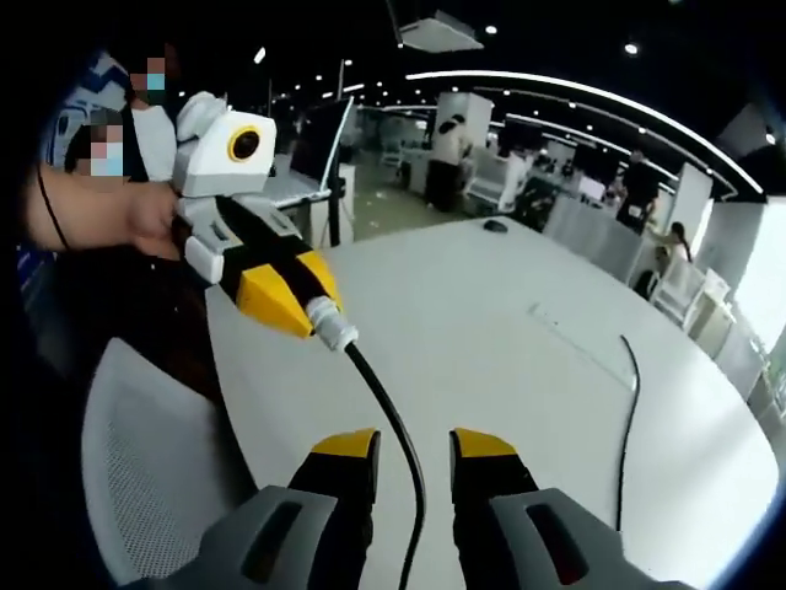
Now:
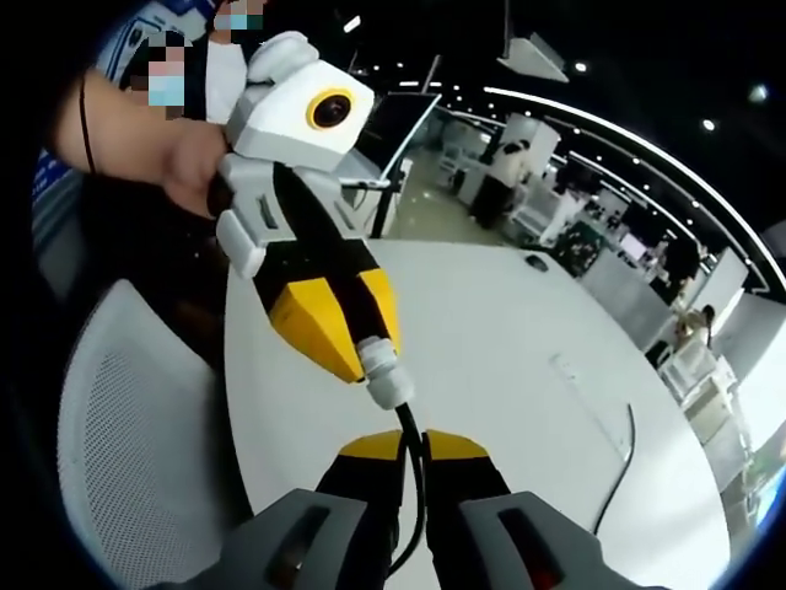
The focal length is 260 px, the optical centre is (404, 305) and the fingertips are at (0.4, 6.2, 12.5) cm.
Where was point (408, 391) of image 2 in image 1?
[351, 332]
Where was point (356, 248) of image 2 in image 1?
[291, 240]
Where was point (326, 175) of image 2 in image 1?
[259, 195]
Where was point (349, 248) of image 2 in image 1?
[285, 241]
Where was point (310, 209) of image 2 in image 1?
[250, 221]
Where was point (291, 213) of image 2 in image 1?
[236, 227]
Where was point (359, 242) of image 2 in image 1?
[293, 236]
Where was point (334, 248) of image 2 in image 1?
[274, 243]
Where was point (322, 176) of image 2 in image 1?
[256, 196]
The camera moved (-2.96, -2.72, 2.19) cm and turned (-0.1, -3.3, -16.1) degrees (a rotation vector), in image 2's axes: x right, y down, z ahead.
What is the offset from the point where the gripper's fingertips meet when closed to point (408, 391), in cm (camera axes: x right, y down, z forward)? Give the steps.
Match in image 1: (351, 332)
Lens distortion: small
With the camera's turn undone = (351, 332) rotated by (0.1, 3.3, 16.1) degrees = (361, 318)
Shift in y = 318 - 391 = -73 px
Pixels from centre = 318 - 305 = 13 px
Depth = (focal length × move down - pixels from centre × move ahead) / shift = (260 × (-2.72) - 13 × 2.19) / (-73) = (-707.2 - 28.47) / (-73) = -735.67 / (-73) = 10.1 cm
Right of the camera ≈ 0.2 cm
Down from the camera ≈ 3.5 cm
Offset = (right, down, depth) - fingertips = (0.2, 3.5, 10.1) - (0.4, 6.2, 12.5) = (-0.2, -2.7, -2.4) cm
Between the fingers? no
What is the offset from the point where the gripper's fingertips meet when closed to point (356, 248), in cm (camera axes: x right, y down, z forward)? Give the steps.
Match in image 1: (291, 240)
Lens distortion: too large to triangulate
Depth by eye ≈ 13.9 cm
Right of the camera = (x - centre x) × depth / focal length = (356 - 404) × 13.9 / 260 = -2.6 cm
Down from the camera = (y - centre y) × depth / focal length = (248 - 305) × 13.9 / 260 = -3.0 cm
Offset = (right, down, depth) - fingertips = (-2.6, -3.0, 13.9) - (0.4, 6.2, 12.5) = (-3.0, -9.2, 1.4) cm
Between the fingers? no
